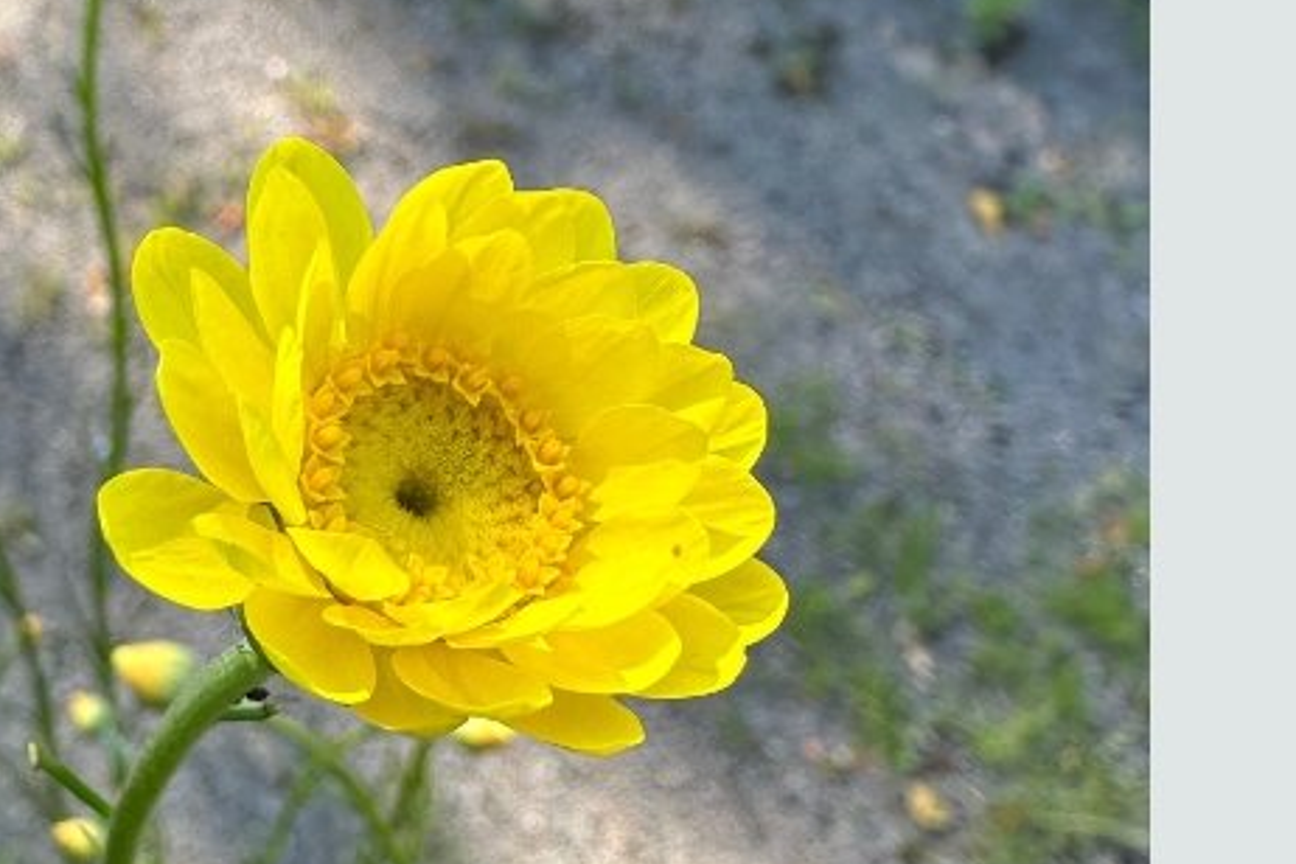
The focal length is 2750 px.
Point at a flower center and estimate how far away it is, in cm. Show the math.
Pixel: (441, 469)
Edge pixels: (318, 385), (565, 554)
Size in the image = sqrt((565 - 318)^2 + (554 - 385)^2) = 299 px
True size ≈ 3.0 cm
Depth = focal length * true size / size in the image = 2750 * 3.0 / 299 = 27.6 cm
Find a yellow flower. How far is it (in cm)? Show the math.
Pixel: (453, 455)
Edge pixels: (138, 287), (772, 624)
Size in the image = sqrt((772 - 138)^2 + (624 - 287)^2) = 718 px
True size ≈ 6.9 cm
Depth = focal length * true size / size in the image = 2750 * 6.9 / 718 = 26.4 cm
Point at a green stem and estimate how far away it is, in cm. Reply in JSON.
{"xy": [110, 234], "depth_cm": 31.4}
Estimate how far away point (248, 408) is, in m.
0.255
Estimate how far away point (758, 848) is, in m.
0.469
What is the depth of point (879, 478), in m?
0.519
